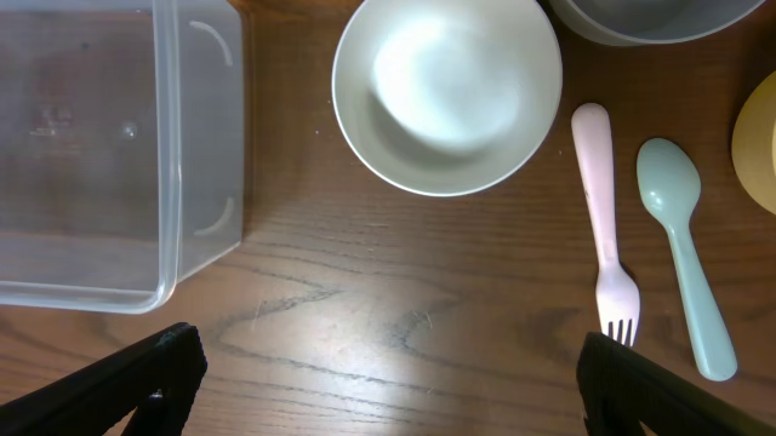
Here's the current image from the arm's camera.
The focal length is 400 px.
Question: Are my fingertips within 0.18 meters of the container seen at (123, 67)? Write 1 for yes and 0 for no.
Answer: 0

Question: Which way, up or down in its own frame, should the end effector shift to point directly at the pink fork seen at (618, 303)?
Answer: Down.

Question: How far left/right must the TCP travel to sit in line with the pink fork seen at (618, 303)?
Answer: Right: 14.9 centimeters.

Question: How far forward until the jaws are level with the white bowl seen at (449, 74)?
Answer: Roughly 19.0 centimeters.

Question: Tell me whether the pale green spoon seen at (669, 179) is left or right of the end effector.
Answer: Right.

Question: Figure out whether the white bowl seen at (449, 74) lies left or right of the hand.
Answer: Right.

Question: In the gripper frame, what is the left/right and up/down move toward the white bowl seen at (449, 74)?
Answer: Right: 3.9 centimeters and up: 5.0 centimeters.

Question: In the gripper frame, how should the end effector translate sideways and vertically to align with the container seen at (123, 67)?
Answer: Left: 18.3 centimeters and up: 5.3 centimeters.

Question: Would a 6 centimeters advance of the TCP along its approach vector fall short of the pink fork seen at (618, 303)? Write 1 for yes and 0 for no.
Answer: 1

